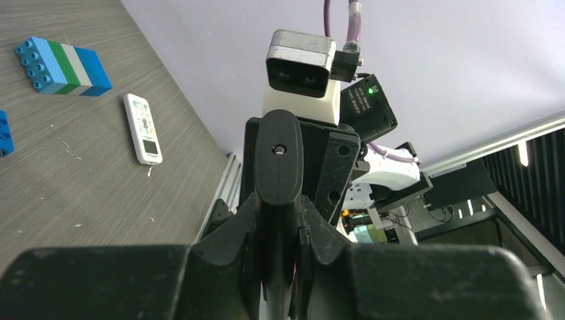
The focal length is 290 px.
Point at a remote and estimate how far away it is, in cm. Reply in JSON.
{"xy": [142, 126], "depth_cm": 50.8}
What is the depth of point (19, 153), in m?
0.329
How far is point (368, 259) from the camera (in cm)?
3.3
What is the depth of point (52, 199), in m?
0.342
